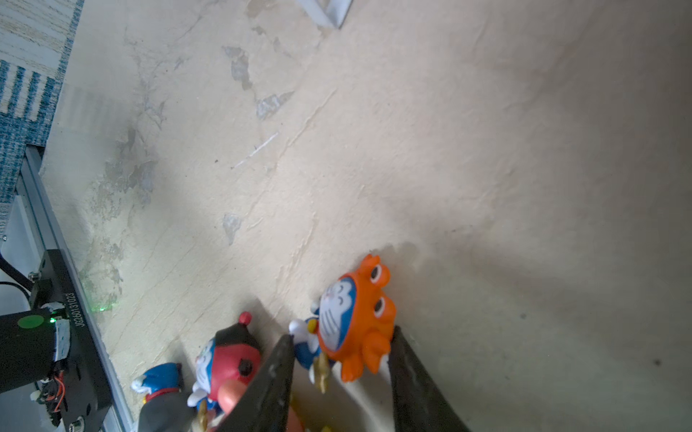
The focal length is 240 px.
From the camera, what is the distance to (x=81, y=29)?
295 mm

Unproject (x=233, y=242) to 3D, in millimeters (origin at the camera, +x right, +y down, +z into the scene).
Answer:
(-65, 17, 146)

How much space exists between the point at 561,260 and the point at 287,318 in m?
0.114

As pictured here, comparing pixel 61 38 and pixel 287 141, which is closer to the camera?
pixel 287 141

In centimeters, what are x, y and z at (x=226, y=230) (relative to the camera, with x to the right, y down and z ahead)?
(-7.1, 1.0, 15.0)

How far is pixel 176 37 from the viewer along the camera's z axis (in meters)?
0.189

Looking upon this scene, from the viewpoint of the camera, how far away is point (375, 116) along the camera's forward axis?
0.354 ft

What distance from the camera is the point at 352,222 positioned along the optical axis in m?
0.110

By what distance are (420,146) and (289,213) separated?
7.1 centimetres

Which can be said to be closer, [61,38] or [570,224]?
[570,224]

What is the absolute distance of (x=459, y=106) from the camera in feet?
0.303

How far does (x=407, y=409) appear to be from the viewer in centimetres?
7.3

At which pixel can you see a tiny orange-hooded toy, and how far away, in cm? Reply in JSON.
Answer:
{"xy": [356, 318], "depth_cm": 8.0}

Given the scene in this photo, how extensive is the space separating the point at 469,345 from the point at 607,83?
0.089 m

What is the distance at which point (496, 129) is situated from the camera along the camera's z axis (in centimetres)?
8.6

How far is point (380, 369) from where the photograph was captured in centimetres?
10.0

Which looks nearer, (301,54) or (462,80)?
(462,80)

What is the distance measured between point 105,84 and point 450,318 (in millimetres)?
362
